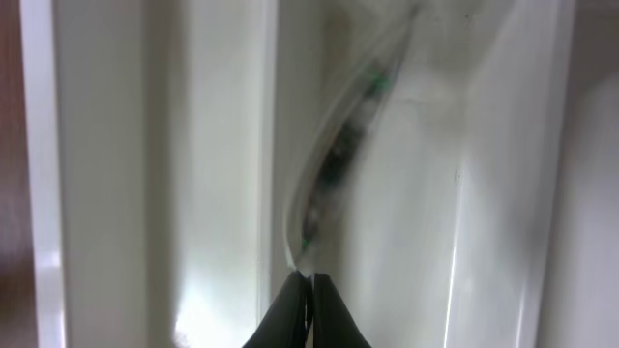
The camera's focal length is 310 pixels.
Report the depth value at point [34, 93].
Around 5.6 inches
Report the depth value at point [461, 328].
Around 6.6 inches
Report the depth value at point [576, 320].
Around 6.1 inches
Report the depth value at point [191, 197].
Around 7.3 inches
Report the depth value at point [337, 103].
Around 6.4 inches
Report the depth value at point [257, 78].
Around 6.7 inches
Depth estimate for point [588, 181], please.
Around 5.9 inches
